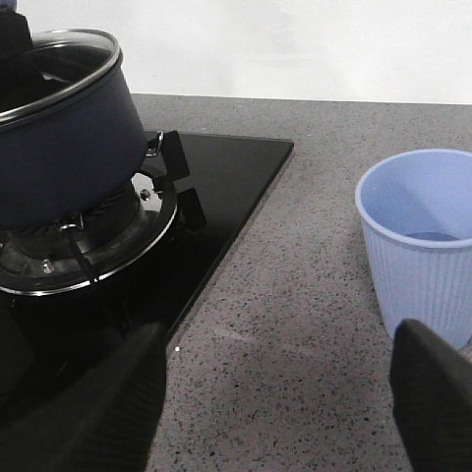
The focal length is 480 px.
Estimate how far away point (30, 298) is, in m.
0.381
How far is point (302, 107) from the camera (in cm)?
57.3
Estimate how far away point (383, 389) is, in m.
0.286
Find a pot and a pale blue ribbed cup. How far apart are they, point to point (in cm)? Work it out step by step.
Pot: pixel (57, 138), depth ~ 31.7 cm
Pale blue ribbed cup: pixel (442, 210), depth ~ 29.5 cm
Gap in the image plane ~ 24.9 cm
Depth gap = 31.7 - 29.5 = 2.2 cm
Total distance = sqrt(gap in the image plane**2 + depth gap**2) = sqrt(24.9**2 + 2.2**2) = 25.0 cm
